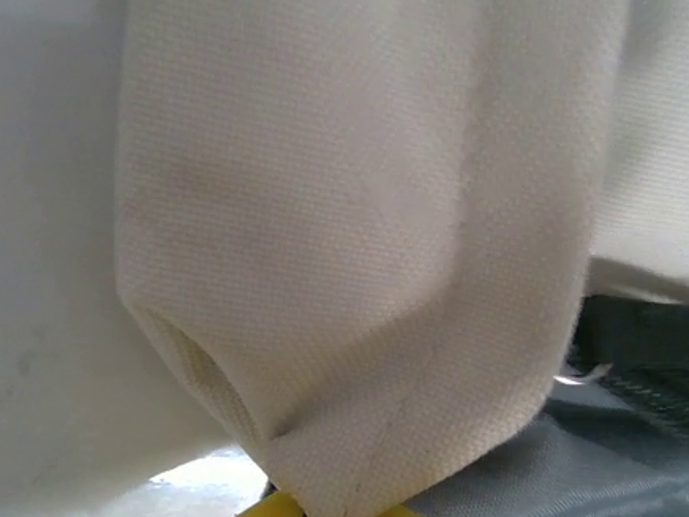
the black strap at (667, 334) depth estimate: 9.7 cm
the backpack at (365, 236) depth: 7.7 cm
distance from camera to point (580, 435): 11.0 cm
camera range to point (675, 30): 8.3 cm
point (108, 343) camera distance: 9.0 cm
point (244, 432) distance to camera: 8.3 cm
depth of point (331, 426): 7.9 cm
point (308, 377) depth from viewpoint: 8.0 cm
